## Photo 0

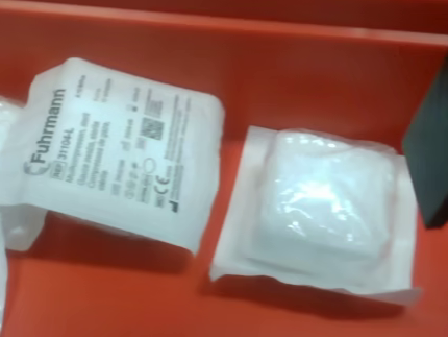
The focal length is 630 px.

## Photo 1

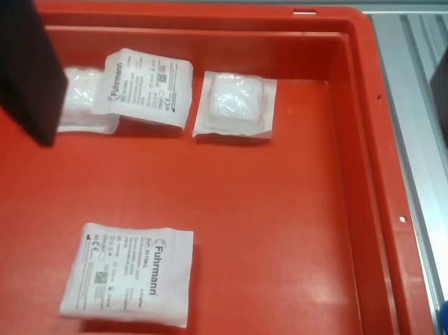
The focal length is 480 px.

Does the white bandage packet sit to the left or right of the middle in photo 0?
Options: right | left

right

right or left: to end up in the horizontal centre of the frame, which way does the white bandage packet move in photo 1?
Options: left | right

right

